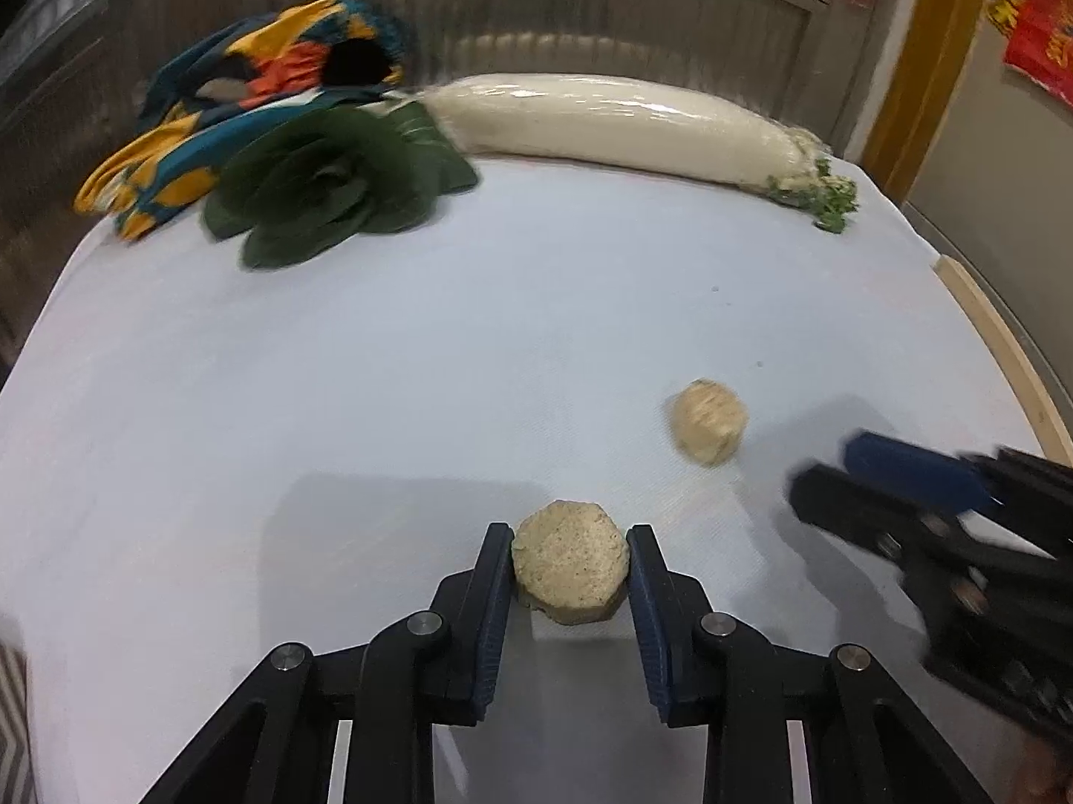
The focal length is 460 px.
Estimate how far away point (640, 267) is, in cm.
21.8
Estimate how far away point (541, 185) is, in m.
0.261
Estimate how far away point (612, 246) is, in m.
0.226
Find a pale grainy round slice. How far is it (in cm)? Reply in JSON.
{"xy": [571, 557], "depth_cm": 10.6}
